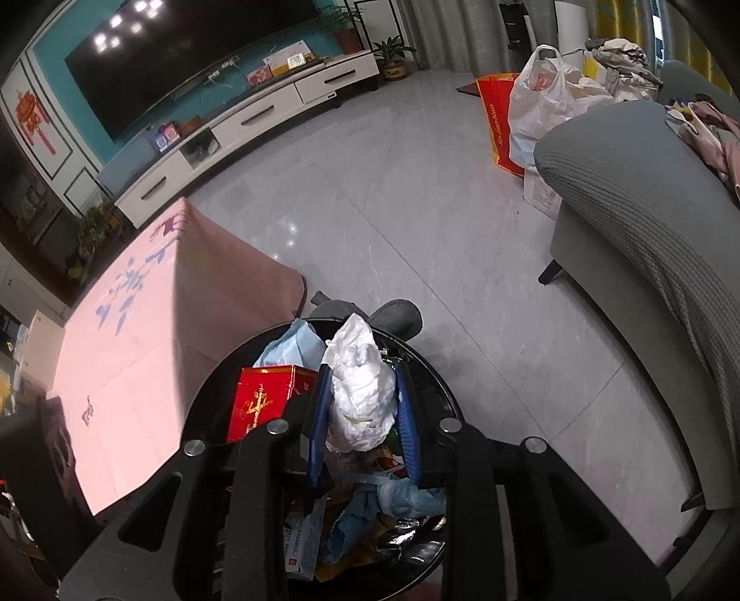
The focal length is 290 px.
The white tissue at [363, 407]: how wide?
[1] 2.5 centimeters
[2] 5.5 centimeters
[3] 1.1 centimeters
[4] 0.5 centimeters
1
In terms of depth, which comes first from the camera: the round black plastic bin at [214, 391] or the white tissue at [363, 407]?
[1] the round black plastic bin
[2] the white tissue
2
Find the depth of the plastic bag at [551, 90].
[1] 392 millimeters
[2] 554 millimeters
1
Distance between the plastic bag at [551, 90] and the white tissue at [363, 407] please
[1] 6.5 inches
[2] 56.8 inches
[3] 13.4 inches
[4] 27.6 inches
4
